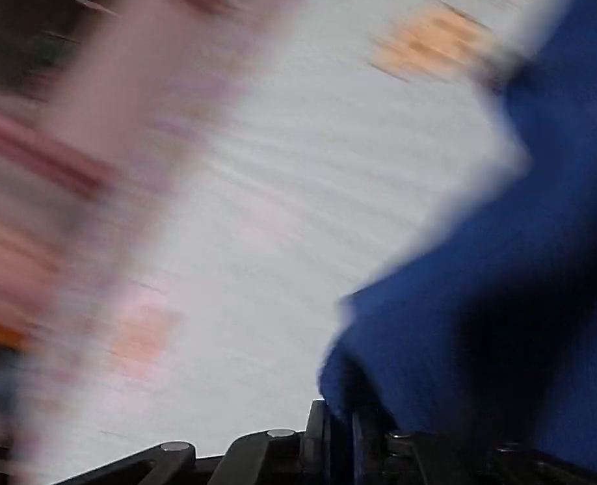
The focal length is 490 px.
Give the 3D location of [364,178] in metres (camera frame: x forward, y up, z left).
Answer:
(0.318, 0.043, -0.043)

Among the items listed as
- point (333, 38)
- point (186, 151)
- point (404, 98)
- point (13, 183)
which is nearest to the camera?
point (404, 98)

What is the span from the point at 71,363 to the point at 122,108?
198.8cm

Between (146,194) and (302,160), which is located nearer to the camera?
(302,160)

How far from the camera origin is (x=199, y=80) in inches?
34.61

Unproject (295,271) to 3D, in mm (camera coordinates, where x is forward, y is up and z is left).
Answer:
(316, -19, 2)

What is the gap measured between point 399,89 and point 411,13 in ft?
0.408

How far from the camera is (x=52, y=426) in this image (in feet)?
1.672

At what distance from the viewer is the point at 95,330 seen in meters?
0.548

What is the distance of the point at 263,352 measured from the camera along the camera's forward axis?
29.2 cm

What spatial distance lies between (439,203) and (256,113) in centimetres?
33.6

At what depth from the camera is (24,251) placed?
1.891 m

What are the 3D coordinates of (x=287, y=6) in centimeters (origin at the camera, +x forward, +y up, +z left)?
(75.9, 40.2, 2.5)

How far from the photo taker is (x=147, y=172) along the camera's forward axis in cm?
76.5

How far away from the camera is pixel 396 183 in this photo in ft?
0.952

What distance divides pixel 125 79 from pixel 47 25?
2.242 ft

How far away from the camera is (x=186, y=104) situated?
843 mm

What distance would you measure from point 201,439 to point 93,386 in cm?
23.7

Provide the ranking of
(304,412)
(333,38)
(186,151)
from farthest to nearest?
(186,151) > (333,38) > (304,412)

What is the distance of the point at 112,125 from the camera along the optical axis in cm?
227.1

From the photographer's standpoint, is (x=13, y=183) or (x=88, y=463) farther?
(x=13, y=183)

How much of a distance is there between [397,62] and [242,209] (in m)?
0.181

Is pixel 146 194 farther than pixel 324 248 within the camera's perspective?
Yes
